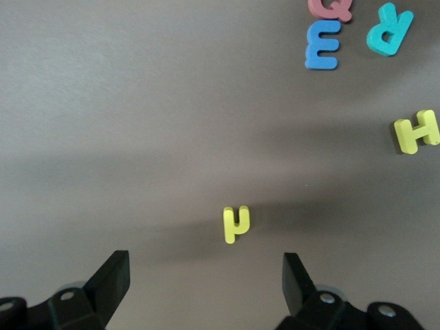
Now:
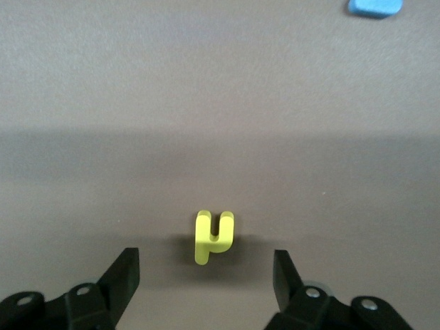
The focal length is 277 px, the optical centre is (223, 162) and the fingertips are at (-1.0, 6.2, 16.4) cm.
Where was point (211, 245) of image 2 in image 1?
[235, 229]
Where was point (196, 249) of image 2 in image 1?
[225, 233]
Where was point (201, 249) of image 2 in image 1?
[229, 233]
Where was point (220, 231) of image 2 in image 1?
[240, 219]
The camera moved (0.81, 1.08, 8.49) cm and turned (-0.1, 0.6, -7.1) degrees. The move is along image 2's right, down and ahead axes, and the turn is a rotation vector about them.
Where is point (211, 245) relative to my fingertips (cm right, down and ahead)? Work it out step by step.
In image 1: (235, 229)
Lens distortion: small
With the camera's turn undone = (235, 229) rotated by (0.1, -0.6, 7.1) degrees = (224, 229)
Shift in y = 229 - 245 = -16 px
Pixels from centre = 229 - 162 = 67 px
Depth = (focal length * move down - pixels from centre * move ahead) / shift = (277 * 1.08 - 67 * 8.49) / (-16) = (299.16 - 568.83) / (-16) = -269.67 / (-16) = 16.9 cm
Right of the camera = (x - centre x) * depth / focal length = (211 - 223) * 16.9 / 277 = -0.7 cm
Down from the camera = (y - centre y) * depth / focal length = (245 - 162) * 16.9 / 277 = 5.1 cm
Offset = (right, down, depth) - fingertips = (-0.7, 5.1, 16.9) - (-1.0, 6.2, 16.4) = (0.3, -1.1, 0.5) cm
Between the fingers? maybe
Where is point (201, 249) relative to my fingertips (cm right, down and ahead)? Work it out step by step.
In image 1: (229, 233)
Lens distortion: small
With the camera's turn undone = (229, 233) rotated by (0.1, -0.6, 7.1) degrees = (217, 233)
Shift in x = 217 - 201 = 16 px
Pixels from centre = 217 - 223 = -6 px
Depth = (focal length * move right - pixels from centre * move ahead) / shift = (277 * 0.81 - (-6) * 8.49) / 16 = (224.37 - (-50.94)) / 16 = 275.31 / 16 = 17.2 cm
Right of the camera = (x - centre x) * depth / focal length = (201 - 223) * 17.2 / 277 = -1.4 cm
Down from the camera = (y - centre y) * depth / focal length = (249 - 162) * 17.2 / 277 = 5.4 cm
Offset = (right, down, depth) - fingertips = (-1.4, 5.4, 17.2) - (-1.0, 6.2, 16.4) = (-0.4, -0.8, 0.8) cm
Between the fingers? maybe
